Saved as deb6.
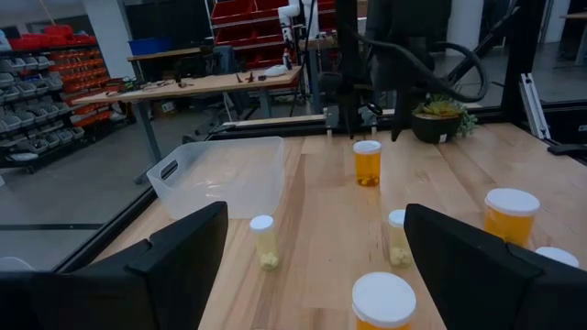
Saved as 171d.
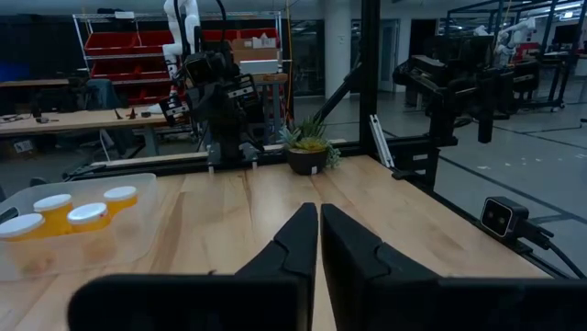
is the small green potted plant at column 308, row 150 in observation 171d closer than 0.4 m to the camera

no

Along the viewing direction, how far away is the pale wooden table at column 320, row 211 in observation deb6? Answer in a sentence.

Relative to the camera, the pale wooden table at column 320, row 211 in observation deb6 sits at a depth of 0.44 m.

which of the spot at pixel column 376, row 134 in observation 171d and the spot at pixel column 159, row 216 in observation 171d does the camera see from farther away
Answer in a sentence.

Between the spot at pixel column 159, row 216 in observation 171d and the spot at pixel column 376, row 134 in observation 171d, the one that lies farther from the camera is the spot at pixel column 376, row 134 in observation 171d.

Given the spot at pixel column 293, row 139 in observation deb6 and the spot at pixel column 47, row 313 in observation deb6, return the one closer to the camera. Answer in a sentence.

Comparing the spot at pixel column 293, row 139 in observation deb6 and the spot at pixel column 47, row 313 in observation deb6, the smaller distance from the camera belongs to the spot at pixel column 47, row 313 in observation deb6.

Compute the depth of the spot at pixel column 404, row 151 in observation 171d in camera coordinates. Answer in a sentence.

From the lens, the spot at pixel column 404, row 151 in observation 171d is about 0.82 m away.

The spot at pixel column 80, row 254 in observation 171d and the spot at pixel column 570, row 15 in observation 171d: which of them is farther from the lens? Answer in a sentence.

When the spot at pixel column 80, row 254 in observation 171d and the spot at pixel column 570, row 15 in observation 171d are compared by camera distance, the farther is the spot at pixel column 570, row 15 in observation 171d.

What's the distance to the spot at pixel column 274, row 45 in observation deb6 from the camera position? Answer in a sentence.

The distance between the camera and the spot at pixel column 274, row 45 in observation deb6 comes out to 3.49 m.

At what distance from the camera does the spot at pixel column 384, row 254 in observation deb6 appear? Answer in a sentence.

The spot at pixel column 384, row 254 in observation deb6 appears at a camera distance of 0.35 m.

